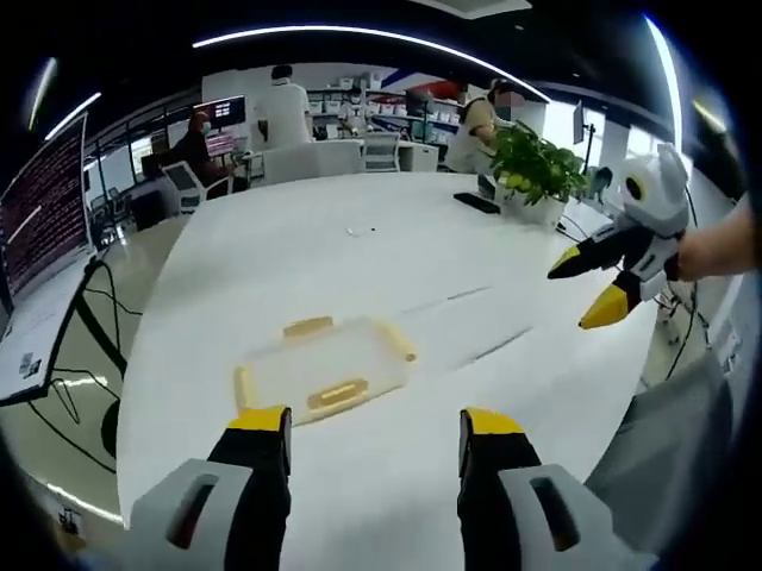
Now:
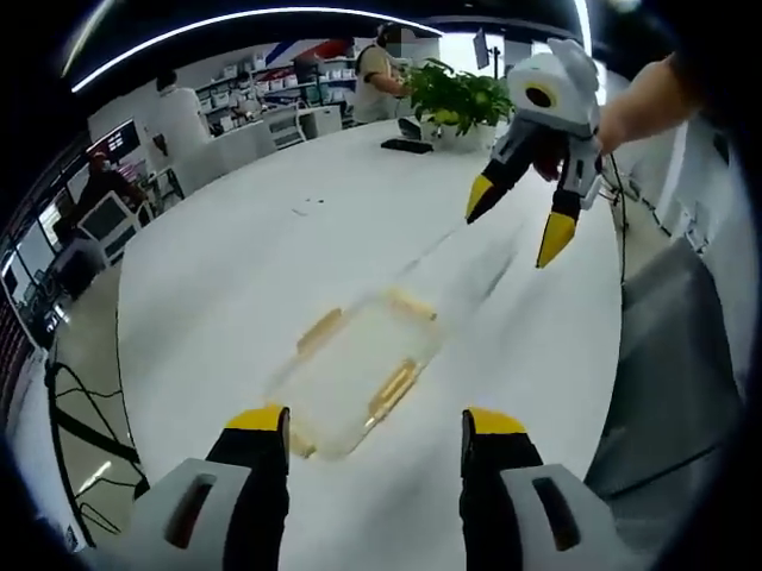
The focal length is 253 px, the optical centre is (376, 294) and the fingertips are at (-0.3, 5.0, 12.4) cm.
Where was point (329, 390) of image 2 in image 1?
[289, 377]
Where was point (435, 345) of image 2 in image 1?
[399, 381]
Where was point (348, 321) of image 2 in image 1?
[337, 332]
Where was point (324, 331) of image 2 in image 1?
[311, 331]
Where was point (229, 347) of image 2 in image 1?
[235, 315]
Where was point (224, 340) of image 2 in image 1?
[234, 309]
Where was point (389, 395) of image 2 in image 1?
[331, 400]
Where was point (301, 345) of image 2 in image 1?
[287, 332]
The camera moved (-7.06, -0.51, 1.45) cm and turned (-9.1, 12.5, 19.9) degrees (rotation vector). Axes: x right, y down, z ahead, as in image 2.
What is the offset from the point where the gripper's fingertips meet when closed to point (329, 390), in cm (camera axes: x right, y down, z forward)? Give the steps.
Same point in image 1: (289, 377)
Lens distortion: small
Corrected for the turn = (289, 377) rotated by (9.1, -12.5, -19.9) degrees = (258, 375)
Parallax in x = 258 - 329 = -71 px
Pixels from centre = 258 - 376 = -118 px
Depth = (focal length × move right - pixels from centre × move ahead) / parallax = (253 × (-7.06) - (-118) × 1.45) / (-71) = (-1786.18 - (-171.1)) / (-71) = -1615.08 / (-71) = 22.7 cm
Right of the camera ≈ -4.6 cm
Down from the camera ≈ 9.3 cm
Offset = (right, down, depth) - fingertips = (-4.6, 9.3, 22.7) - (-0.3, 5.0, 12.4) = (-4.3, 4.3, 10.3) cm
Would closing now pinch that exact spot? no
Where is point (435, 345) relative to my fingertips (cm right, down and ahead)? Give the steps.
Same point in image 1: (399, 381)
Lens distortion: small
Corrected for the turn = (399, 381) rotated by (9.1, -12.5, -19.9) degrees = (365, 335)
Parallax in x = 365 - 435 = -70 px
Pixels from centre = 365 - 376 = -11 px
Depth = (focal length × move right - pixels from centre × move ahead) / parallax = (253 × (-7.06) - (-11) × 1.45) / (-70) = (-1786.18 - (-15.95)) / (-70) = -1770.23 / (-70) = 25.3 cm
Right of the camera ≈ 6.1 cm
Down from the camera ≈ 5.3 cm
Offset = (right, down, depth) - fingertips = (6.1, 5.3, 25.3) - (-0.3, 5.0, 12.4) = (6.4, 0.3, 12.9) cm
Would closing now pinch that exact spot? no
